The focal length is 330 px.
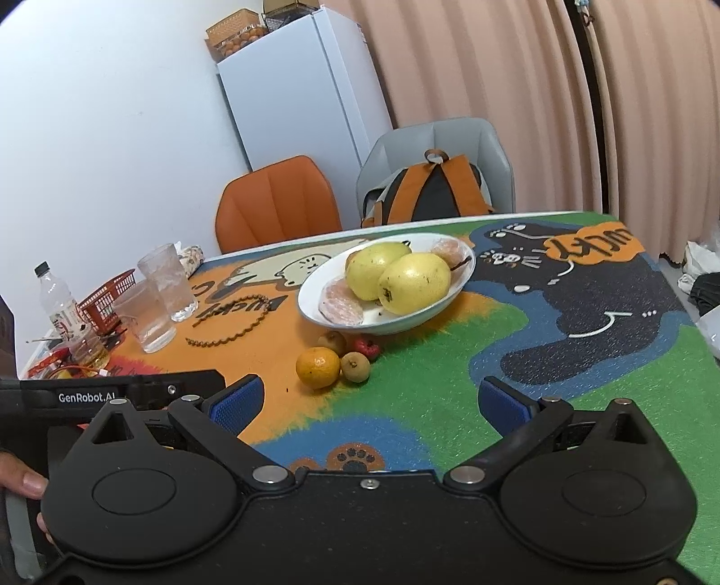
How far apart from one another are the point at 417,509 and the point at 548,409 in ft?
0.171

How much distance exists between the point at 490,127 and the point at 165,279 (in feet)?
2.797

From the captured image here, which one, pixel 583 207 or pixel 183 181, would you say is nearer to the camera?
pixel 183 181

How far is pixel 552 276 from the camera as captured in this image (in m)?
0.344

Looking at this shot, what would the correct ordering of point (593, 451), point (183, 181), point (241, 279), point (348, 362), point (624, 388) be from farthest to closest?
point (183, 181), point (241, 279), point (348, 362), point (624, 388), point (593, 451)

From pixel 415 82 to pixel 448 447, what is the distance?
158.6cm

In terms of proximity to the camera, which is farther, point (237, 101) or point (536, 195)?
point (536, 195)

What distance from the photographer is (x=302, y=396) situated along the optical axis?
295 millimetres

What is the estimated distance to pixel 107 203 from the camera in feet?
2.465

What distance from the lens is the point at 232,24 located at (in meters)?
0.953

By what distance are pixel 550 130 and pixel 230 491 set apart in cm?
167.0

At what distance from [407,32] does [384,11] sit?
0.158 metres

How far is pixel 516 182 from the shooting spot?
1427mm

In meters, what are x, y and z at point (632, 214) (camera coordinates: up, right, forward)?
(0.402, 1.295, 1.242)

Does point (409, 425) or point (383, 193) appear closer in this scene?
point (409, 425)

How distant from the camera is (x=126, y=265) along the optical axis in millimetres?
823

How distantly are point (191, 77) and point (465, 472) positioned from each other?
149.4 cm

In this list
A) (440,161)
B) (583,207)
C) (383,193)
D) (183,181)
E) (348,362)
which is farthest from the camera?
(583,207)

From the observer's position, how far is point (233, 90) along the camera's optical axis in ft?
3.660

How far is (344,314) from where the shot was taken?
351mm

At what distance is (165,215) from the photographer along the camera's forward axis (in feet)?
3.153

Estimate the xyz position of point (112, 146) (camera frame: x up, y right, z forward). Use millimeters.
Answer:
(472, -807, 739)

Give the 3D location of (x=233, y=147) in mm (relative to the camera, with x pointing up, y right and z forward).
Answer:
(629, -577, 1238)
